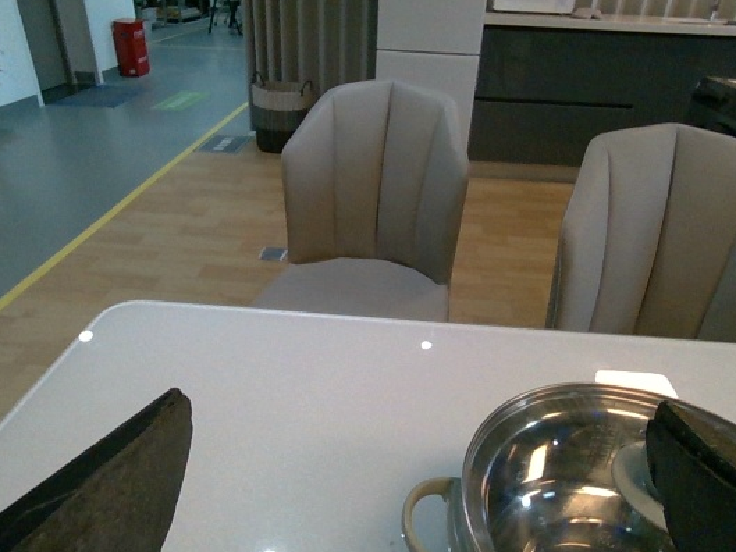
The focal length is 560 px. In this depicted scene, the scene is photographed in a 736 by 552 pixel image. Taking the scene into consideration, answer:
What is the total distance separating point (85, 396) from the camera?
0.626m

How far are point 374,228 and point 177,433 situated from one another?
1486 millimetres

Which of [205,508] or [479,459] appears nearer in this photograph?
[479,459]

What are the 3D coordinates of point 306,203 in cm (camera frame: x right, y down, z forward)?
(-16.3, -19.1, 148.5)

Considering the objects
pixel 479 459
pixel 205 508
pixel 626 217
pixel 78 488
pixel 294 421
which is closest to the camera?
pixel 78 488

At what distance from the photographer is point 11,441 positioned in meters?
0.561

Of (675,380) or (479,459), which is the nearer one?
(479,459)

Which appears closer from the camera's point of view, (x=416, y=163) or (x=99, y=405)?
(x=99, y=405)

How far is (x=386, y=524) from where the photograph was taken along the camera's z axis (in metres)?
0.483

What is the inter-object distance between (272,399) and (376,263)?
3.165ft

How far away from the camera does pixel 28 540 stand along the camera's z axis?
6.2 centimetres

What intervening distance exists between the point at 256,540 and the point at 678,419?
44.7 centimetres

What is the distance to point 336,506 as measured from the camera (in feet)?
1.636

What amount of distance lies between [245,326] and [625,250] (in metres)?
0.800

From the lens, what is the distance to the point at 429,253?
1471mm

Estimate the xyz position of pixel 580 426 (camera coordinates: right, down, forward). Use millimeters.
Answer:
(160, 113, 411)

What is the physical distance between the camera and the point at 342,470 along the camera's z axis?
21.23 inches

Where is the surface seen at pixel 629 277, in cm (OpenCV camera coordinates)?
(55.0, 0.3, 116.6)

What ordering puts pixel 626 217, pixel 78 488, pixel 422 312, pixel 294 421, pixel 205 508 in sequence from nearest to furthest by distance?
pixel 78 488 → pixel 205 508 → pixel 294 421 → pixel 626 217 → pixel 422 312

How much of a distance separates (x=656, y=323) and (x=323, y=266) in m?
0.837

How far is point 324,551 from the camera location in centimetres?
45.7

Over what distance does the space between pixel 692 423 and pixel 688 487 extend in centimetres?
1.0

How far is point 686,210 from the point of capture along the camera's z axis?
1.104 meters
